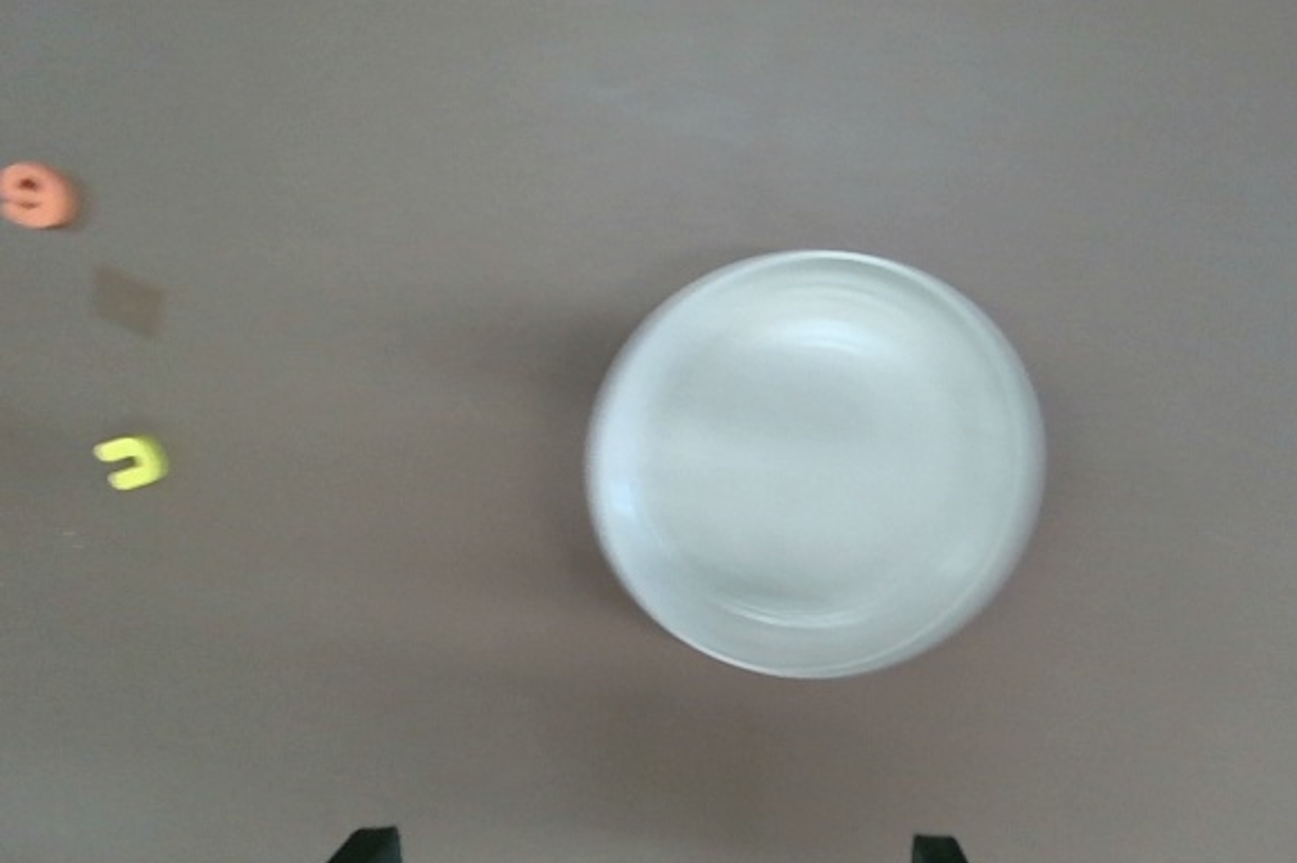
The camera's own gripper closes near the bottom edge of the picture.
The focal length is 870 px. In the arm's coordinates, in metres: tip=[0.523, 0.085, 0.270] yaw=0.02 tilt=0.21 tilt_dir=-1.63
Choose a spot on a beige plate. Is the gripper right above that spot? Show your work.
Beige plate: pixel (815, 463)
Going straight down, the gripper lands at: (700, 486)
Error right in the picture ≈ 0.053 m
Error up in the picture ≈ 0.010 m
Picture right, in the arm's axes = (cos(yaw), sin(yaw)) = (cos(0.02), sin(0.02)) = (1.000, 0.020)
Picture up, in the arm's axes = (-sin(yaw), cos(yaw)) = (-0.020, 1.000)
Move = error right × picture right + error up × picture up = 0.053 × (1.000, 0.020) + 0.010 × (-0.020, 1.000) = (0.053, 0.011) m
New position = tip + move = (0.523, 0.085) + (0.053, 0.011) = (0.576, 0.096) m
Length of the move = √(0.053² + 0.011²) = 0.054 m
Lined up (within 0.02 m)? 0.054 ≥ 0.02, so no
